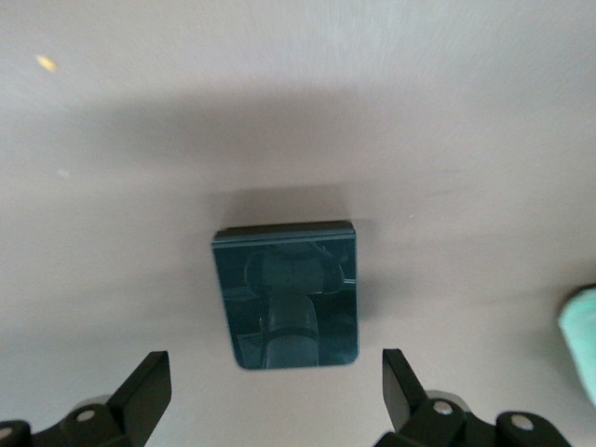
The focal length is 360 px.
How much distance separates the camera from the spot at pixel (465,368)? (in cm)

approximately 21.8 centimetres

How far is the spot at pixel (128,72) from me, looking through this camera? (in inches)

approximately 6.2 inches

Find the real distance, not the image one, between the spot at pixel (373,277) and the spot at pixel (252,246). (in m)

approximately 0.069 metres

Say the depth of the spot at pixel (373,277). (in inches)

approximately 7.7 inches

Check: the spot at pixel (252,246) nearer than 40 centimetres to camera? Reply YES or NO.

YES

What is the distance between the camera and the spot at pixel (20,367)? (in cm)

approximately 22.5 centimetres

